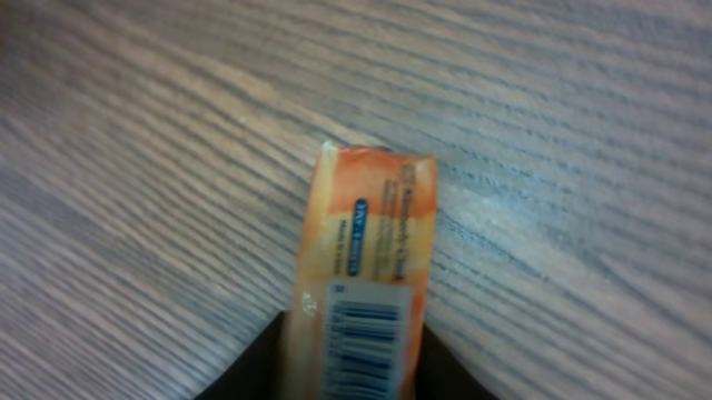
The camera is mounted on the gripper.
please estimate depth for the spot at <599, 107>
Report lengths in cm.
approx. 11.8 centimetres
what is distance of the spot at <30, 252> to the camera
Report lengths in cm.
approx. 13.3 centimetres
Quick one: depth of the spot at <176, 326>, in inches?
approx. 4.9 inches
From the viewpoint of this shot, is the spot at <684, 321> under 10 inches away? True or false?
true
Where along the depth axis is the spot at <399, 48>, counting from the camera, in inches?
approx. 5.0 inches
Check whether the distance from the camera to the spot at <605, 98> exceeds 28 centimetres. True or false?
false
